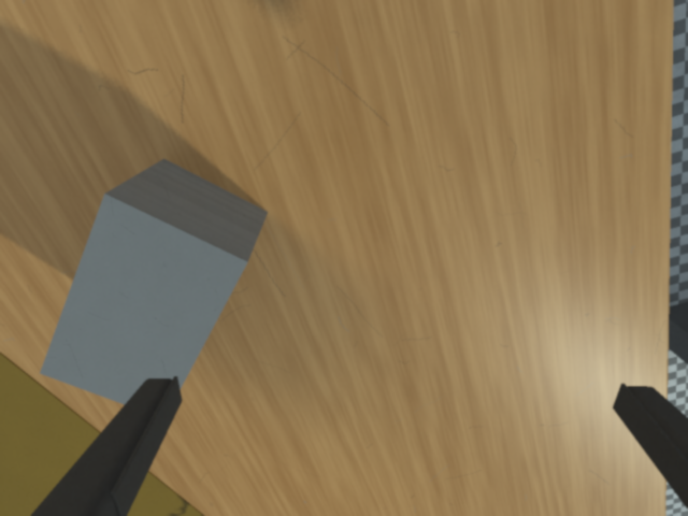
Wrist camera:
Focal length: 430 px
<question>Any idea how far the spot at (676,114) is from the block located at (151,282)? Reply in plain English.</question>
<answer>~125 centimeters</answer>
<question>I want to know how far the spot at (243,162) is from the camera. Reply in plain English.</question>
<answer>It's roughly 13 centimeters from the lens.</answer>
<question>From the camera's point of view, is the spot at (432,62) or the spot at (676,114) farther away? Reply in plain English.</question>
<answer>Farther: the spot at (676,114)</answer>
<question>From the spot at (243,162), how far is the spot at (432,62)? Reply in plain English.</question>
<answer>That's roughly 6 centimeters.</answer>
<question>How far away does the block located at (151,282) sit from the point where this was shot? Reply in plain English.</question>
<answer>Maybe 11 centimeters.</answer>
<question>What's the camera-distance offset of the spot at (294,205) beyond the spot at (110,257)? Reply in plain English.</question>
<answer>Approximately 4 centimeters.</answer>
